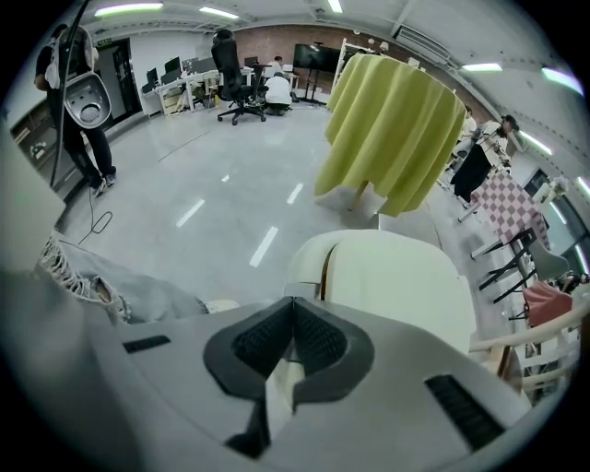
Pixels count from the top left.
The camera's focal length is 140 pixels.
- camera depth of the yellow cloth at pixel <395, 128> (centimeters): 35.8
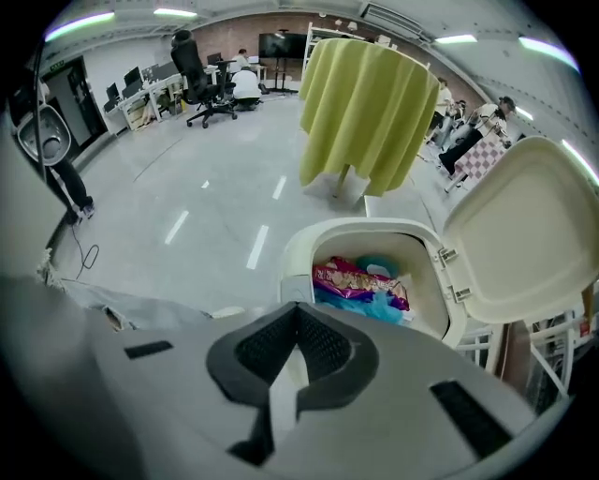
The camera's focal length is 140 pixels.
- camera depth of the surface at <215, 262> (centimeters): 53.6
